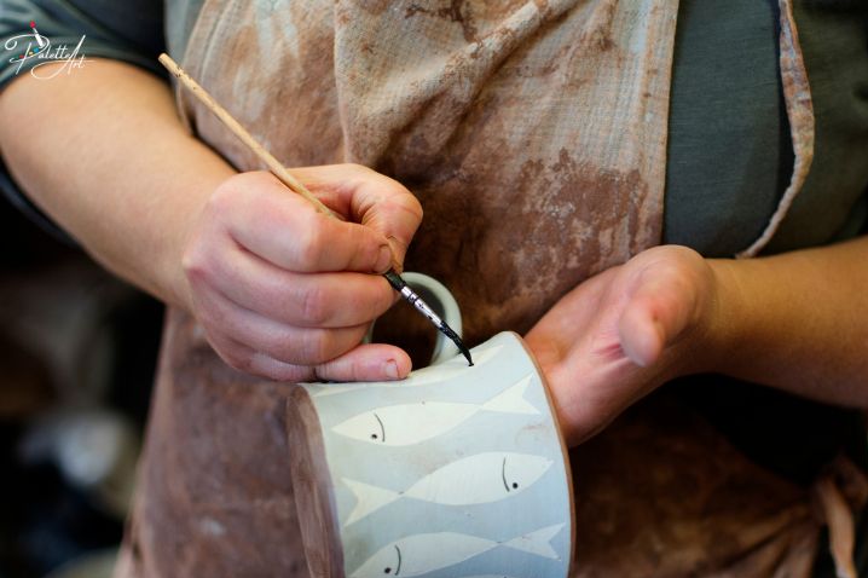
What depth would a depth sensor at the camera report for the ceramic mug near (432, 479) in cm? Round it.
48
Distance between the ceramic mug near (432, 479) and the paintbrush near (302, 191) please
(in cm) Round it.
11
In this picture, how far from the camera is the paintbrush near (302, 191) in cm? Round it.
48
